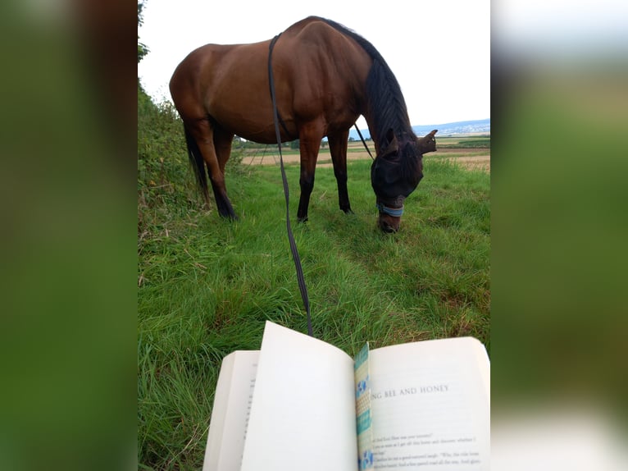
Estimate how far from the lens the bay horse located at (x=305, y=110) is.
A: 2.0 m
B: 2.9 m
B
